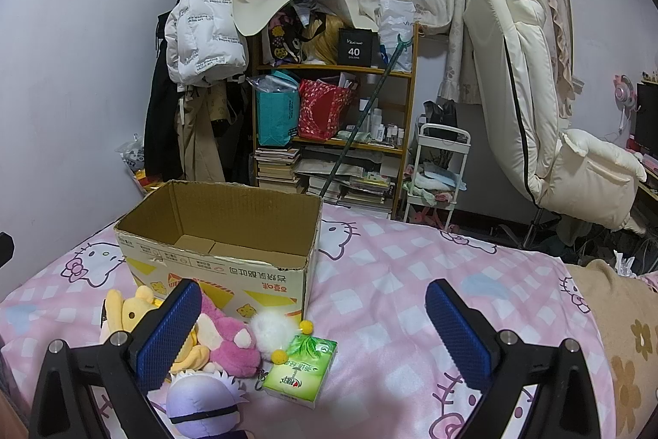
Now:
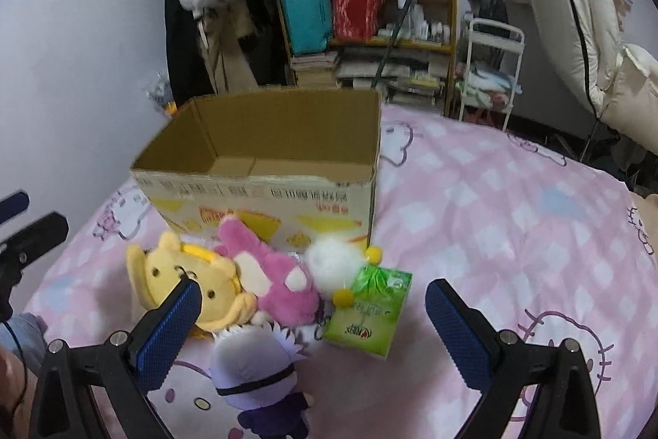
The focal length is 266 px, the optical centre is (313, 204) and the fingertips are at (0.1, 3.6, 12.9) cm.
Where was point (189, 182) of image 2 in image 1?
[165, 250]
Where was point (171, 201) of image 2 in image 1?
[145, 263]
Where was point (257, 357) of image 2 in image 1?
[208, 393]
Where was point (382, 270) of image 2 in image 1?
[312, 338]
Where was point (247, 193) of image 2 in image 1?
[211, 268]
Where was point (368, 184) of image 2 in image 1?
[302, 270]
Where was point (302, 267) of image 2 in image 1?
[248, 329]
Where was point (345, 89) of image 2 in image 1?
[299, 188]
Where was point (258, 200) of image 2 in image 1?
[218, 274]
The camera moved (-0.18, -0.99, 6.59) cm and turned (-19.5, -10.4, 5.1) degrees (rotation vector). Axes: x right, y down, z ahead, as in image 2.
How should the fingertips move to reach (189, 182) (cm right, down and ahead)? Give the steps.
Same point in image 1: (165, 250)
Lens distortion: too large to triangulate
Estimated depth ≈ 20.8 cm
Right of the camera ≈ -10.6 cm
Down from the camera ≈ -1.9 cm
From the fingertips = (right, down, depth) − fingertips = (-10.6, -1.9, 20.8) − (0.1, 3.6, 12.9) = (-10.7, -5.5, 7.9) cm
Between the fingers? no
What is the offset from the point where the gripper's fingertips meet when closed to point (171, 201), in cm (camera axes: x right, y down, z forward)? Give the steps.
Same point in image 1: (145, 263)
Lens distortion: too large to triangulate
Estimated depth ≈ 24.5 cm
Right of the camera ≈ -14.6 cm
Down from the camera ≈ -0.3 cm
From the fingertips = (right, down, depth) − fingertips = (-14.6, -0.3, 24.5) − (0.1, 3.6, 12.9) = (-14.7, -3.9, 11.6) cm
Between the fingers? no
